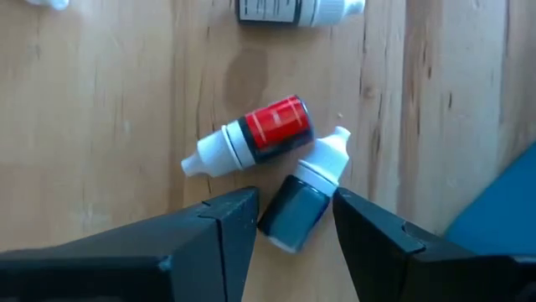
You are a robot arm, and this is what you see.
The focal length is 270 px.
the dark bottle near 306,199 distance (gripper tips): 0.7 in
